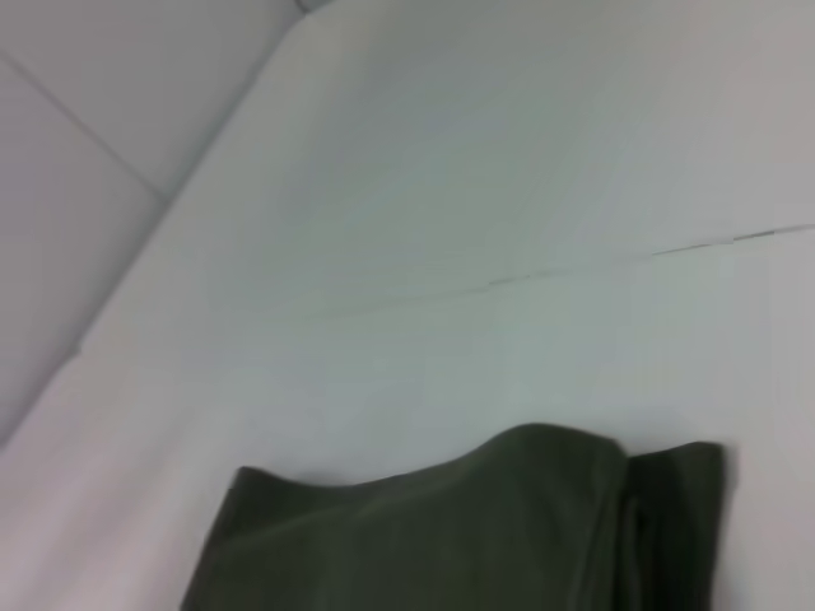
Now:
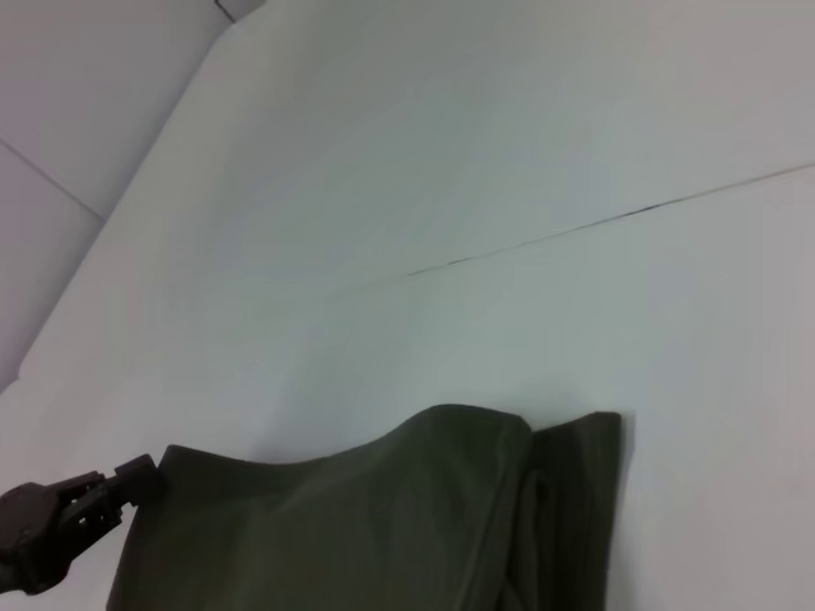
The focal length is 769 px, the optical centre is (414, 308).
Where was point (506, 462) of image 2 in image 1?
[599, 486]
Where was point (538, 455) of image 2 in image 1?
[633, 480]
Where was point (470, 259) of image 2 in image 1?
[557, 275]
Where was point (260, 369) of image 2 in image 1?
[335, 374]
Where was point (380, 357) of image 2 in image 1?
[461, 369]
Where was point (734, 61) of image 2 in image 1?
out of view
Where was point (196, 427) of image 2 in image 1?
[270, 427]
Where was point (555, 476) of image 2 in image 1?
[654, 504]
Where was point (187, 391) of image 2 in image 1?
[260, 391]
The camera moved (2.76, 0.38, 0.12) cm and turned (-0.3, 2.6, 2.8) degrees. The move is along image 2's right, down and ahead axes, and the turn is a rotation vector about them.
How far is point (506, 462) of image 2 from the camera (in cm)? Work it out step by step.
Match in image 1: (599, 486)
Lens distortion: small
Without the rotation = (599, 486) rotated by (0.3, -2.6, -2.8) degrees = (571, 472)
Parallax in x = 571 - 506 = 65 px
Pixels from centre = 571 - 414 = 157 px
Depth = (focal length × move right - pixels from centre × move ahead) / parallax = (769 × 2.76 - 157 × 0.12) / 65 = (2122.44 - 18.84) / 65 = 2103.6 / 65 = 32.4 cm
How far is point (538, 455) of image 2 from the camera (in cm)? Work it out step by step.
Match in image 1: (633, 480)
Lens distortion: small
Without the rotation = (633, 480) rotated by (0.3, -2.6, -2.8) degrees = (603, 464)
Parallax in x = 603 - 538 = 65 px
Pixels from centre = 603 - 414 = 189 px
Depth = (focal length × move right - pixels from centre × move ahead) / parallax = (769 × 2.76 - 189 × 0.12) / 65 = (2122.44 - 22.68) / 65 = 2099.76 / 65 = 32.3 cm
